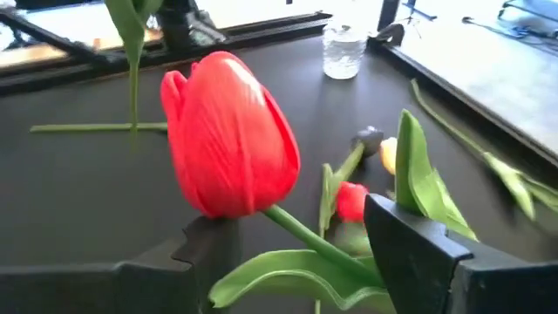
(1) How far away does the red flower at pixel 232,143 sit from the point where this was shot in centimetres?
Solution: ~7.9 cm
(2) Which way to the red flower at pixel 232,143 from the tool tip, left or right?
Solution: left
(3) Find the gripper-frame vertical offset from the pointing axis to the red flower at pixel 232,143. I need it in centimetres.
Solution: up: 3.1 cm
